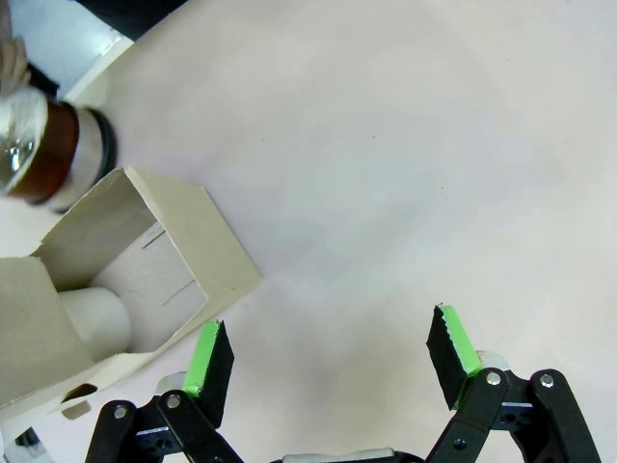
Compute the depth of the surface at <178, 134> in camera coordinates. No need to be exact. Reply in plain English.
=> The depth of the surface at <178, 134> is 26 cm.
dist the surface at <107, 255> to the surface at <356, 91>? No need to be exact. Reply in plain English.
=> As the crow flies, the surface at <107, 255> to the surface at <356, 91> is 23 cm.
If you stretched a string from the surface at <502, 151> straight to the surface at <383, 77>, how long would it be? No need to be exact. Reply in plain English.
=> The 3D distance between the surface at <502, 151> and the surface at <383, 77> comes to 10 cm.
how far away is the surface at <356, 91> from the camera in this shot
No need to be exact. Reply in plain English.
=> The range from the camera to the surface at <356, 91> is 24 cm.
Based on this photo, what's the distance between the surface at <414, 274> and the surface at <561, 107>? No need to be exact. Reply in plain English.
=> The vector from the surface at <414, 274> to the surface at <561, 107> has a length of 19 cm.
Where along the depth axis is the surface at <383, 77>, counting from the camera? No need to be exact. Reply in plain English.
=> Relative to the camera, the surface at <383, 77> sits at a depth of 24 cm.
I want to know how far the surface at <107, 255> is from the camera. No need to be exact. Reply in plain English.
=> The depth of the surface at <107, 255> is 25 cm.
